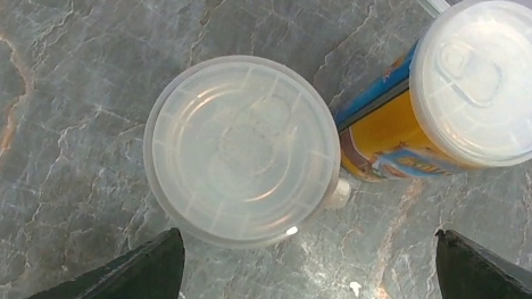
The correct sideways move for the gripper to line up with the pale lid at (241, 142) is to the left.
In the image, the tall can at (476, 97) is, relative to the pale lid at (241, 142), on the right.
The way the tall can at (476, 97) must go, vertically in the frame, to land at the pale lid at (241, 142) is down.
